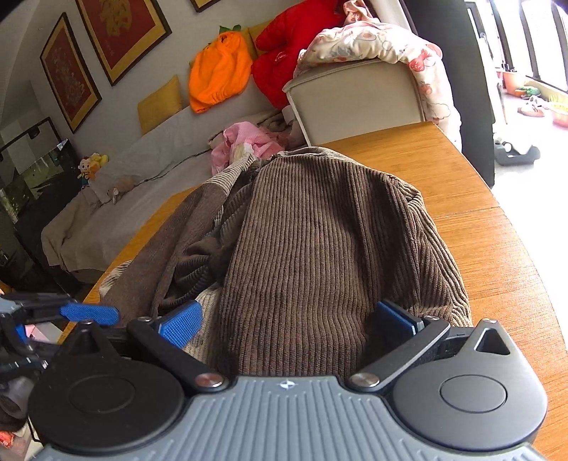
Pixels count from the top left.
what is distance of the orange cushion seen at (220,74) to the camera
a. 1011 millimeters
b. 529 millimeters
a
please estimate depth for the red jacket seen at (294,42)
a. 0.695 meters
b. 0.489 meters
a
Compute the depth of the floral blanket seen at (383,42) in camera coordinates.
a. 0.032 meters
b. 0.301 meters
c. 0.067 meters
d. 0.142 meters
b
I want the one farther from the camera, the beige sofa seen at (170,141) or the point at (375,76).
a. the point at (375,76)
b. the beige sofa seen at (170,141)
b
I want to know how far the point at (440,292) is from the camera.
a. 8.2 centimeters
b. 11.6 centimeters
b
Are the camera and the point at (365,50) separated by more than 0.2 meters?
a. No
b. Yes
b
